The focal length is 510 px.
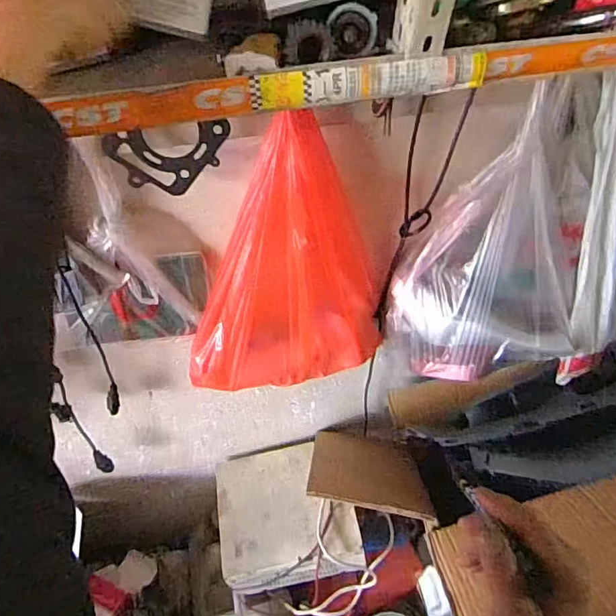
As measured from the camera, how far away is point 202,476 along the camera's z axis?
119.5 centimetres

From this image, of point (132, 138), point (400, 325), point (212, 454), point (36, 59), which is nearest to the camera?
point (36, 59)

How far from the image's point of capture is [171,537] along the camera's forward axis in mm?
1172

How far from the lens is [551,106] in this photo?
638 millimetres

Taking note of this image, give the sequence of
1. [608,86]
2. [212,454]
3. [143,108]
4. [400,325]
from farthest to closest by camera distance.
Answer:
[212,454] > [400,325] > [608,86] > [143,108]

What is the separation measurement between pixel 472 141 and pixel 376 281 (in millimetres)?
247

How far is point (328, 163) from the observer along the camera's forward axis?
631 millimetres

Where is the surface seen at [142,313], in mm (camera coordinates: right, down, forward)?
(-249, 8, 765)

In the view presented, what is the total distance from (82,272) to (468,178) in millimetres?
550

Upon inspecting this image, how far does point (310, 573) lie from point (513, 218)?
734mm

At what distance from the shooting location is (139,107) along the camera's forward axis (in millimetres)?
350

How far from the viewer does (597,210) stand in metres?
0.697

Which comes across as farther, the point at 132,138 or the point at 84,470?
the point at 84,470

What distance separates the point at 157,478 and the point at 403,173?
859 millimetres

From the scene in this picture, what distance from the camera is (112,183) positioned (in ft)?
2.046

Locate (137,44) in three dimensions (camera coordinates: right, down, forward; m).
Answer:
(-0.129, -0.199, 0.385)

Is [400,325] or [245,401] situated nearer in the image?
[400,325]

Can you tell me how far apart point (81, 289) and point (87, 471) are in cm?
49.8

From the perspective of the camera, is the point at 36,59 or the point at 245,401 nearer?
the point at 36,59

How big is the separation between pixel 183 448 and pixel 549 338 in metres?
0.737

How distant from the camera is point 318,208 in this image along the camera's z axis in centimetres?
65.7

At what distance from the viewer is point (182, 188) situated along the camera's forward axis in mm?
620

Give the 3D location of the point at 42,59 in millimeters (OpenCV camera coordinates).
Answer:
(-146, -137, 280)
